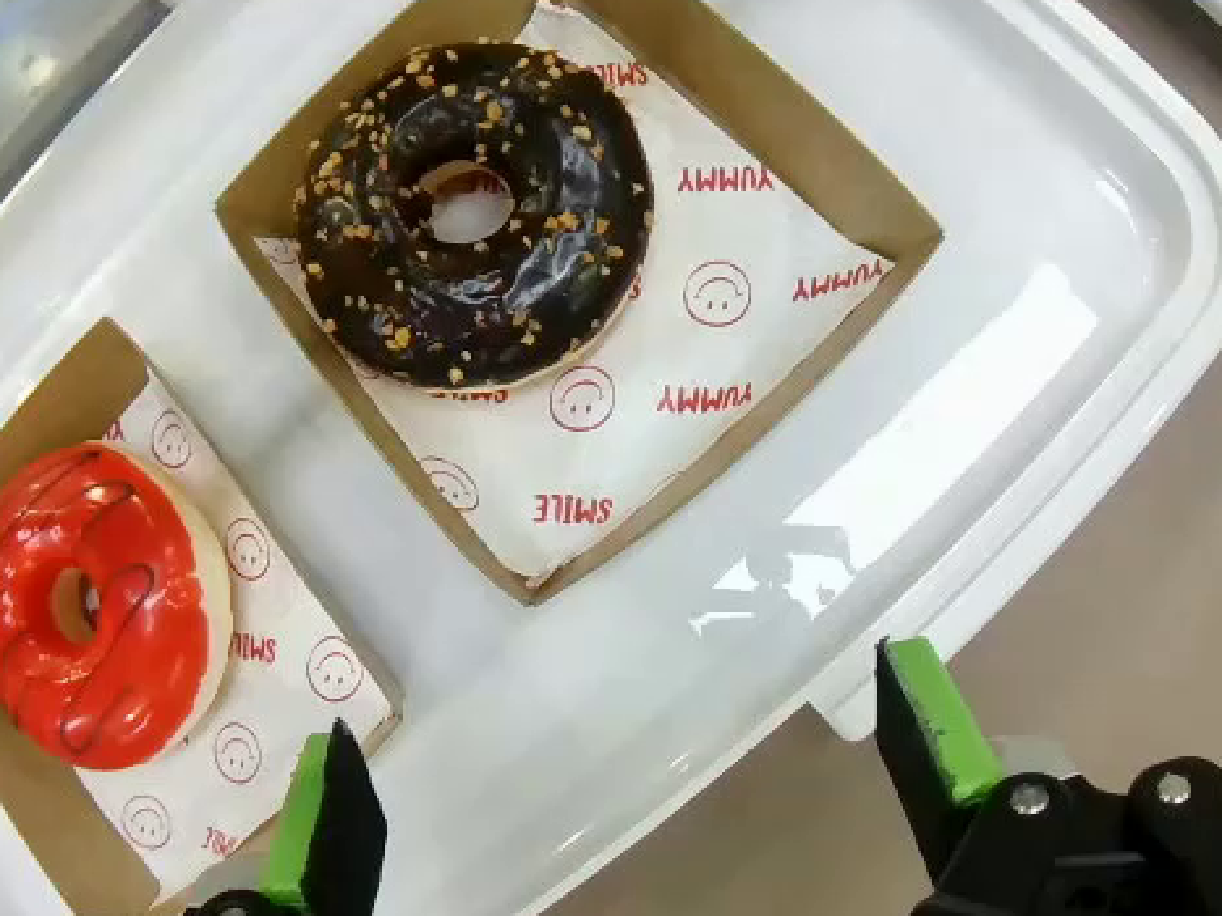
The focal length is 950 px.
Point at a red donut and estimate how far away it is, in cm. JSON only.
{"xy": [111, 700], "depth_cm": 23.4}
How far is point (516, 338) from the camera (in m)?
0.224
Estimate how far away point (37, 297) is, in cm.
29.4
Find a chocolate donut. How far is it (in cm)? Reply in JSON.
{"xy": [488, 312], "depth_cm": 22.4}
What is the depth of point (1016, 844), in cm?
7.7
